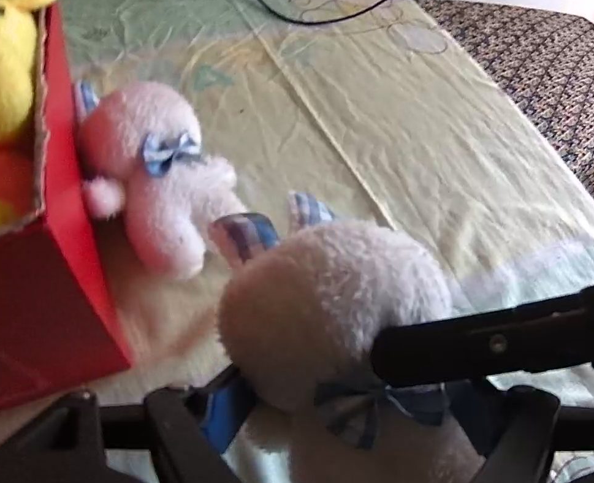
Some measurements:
**Question:** For this image, determine the depth of pixel 90,238. Measure in meters. Return JSON.
**Answer:** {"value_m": 0.226}

**Question:** For this image, determine the depth of pixel 107,160. Measure in meters. Return JSON.
**Answer:** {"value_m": 0.237}

**Question:** For this image, determine the depth of pixel 235,130. Measure in meters. Return JSON.
**Answer:** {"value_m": 0.340}

**Question:** For this image, determine the depth of pixel 526,24. Measure in meters. Return JSON.
**Answer:** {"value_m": 0.827}

**Question:** For this image, determine the depth of pixel 194,103. Measure in meters. Return JSON.
**Answer:** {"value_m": 0.352}

**Question:** For this image, determine the depth of pixel 38,214. Measure in meters. Return JSON.
**Answer:** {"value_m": 0.125}

**Question:** Can you measure pixel 90,238 to pixel 194,103 (meters)? Return JSON.
**Answer:** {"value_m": 0.168}

